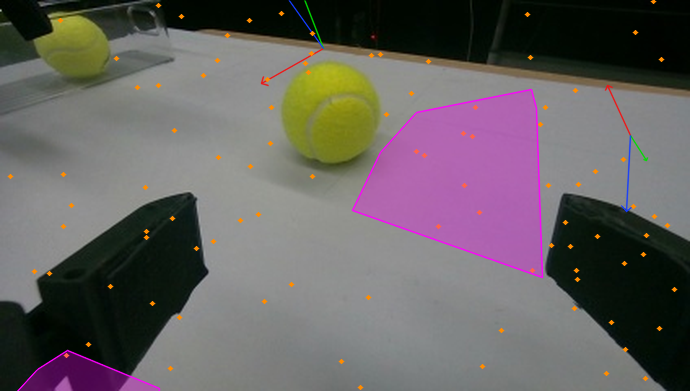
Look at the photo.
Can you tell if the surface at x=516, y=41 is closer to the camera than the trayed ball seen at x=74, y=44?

no

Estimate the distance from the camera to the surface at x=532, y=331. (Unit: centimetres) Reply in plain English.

In this image, the depth of the surface at x=532, y=331 is roughly 14.9 cm.

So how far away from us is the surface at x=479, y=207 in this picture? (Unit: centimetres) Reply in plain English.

From where the picture was taken, the surface at x=479, y=207 is about 21.4 cm away.

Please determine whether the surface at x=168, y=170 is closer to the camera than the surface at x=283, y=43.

yes

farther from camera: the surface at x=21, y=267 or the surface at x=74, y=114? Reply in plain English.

Of the surface at x=21, y=267 and the surface at x=74, y=114, the more remote from the camera is the surface at x=74, y=114.

